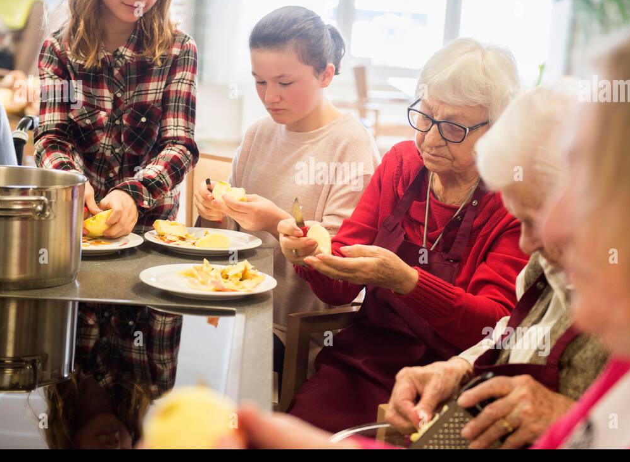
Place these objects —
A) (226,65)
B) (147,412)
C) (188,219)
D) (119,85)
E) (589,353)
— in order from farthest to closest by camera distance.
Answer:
(226,65), (188,219), (119,85), (589,353), (147,412)

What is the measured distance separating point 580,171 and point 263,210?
4.57 feet

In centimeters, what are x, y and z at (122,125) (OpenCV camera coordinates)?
(-52, -29, 213)

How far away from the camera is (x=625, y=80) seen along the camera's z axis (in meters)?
0.61

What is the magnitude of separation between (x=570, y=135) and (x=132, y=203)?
1353mm

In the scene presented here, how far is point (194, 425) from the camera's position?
0.63 metres

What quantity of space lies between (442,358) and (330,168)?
734 mm

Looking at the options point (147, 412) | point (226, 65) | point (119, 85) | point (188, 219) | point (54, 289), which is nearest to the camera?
point (147, 412)

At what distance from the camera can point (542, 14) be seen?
25.9 ft

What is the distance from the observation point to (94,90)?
207cm

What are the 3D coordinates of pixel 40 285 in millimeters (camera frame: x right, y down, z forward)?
(-484, 96, 1405)

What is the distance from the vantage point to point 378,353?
1.78 m

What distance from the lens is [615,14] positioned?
294 inches

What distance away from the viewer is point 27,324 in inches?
47.9

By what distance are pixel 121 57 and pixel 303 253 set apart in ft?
2.50

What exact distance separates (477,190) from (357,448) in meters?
1.18

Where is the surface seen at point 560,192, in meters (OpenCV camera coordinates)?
(0.24, -0.04, 0.77)

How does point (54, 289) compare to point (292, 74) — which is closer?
point (54, 289)

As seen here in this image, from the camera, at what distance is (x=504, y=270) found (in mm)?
1696

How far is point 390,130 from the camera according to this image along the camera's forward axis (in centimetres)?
693

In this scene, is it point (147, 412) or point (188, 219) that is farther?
point (188, 219)

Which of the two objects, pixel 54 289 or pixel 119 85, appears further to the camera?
pixel 119 85

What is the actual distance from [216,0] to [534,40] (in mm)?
3203
